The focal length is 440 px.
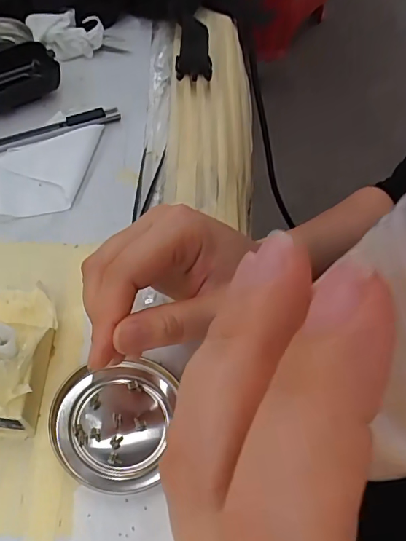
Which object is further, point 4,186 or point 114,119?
point 114,119

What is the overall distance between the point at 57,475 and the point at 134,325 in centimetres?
10.4

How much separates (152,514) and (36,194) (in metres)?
0.246

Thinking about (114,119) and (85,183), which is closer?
(85,183)

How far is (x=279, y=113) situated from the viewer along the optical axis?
70.76 inches

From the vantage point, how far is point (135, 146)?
37.6cm

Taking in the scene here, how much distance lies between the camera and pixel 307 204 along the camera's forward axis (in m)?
1.775

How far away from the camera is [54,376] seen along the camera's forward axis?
25.3cm

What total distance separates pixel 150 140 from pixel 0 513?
0.966 ft

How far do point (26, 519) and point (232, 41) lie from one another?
44.7 cm

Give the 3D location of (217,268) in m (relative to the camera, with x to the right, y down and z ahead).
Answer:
(0.004, 0.001, 0.222)

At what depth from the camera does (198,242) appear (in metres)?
0.215

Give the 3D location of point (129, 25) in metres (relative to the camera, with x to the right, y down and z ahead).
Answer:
(-0.079, -0.231, 0.473)

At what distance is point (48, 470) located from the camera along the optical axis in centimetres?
22.1

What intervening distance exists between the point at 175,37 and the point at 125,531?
0.423 meters

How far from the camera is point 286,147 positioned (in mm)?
1777

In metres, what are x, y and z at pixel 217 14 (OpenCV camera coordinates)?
(0.005, -0.238, 0.485)

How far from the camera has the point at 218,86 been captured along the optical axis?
403 mm

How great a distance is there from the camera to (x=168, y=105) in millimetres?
404

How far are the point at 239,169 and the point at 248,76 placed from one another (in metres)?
0.128
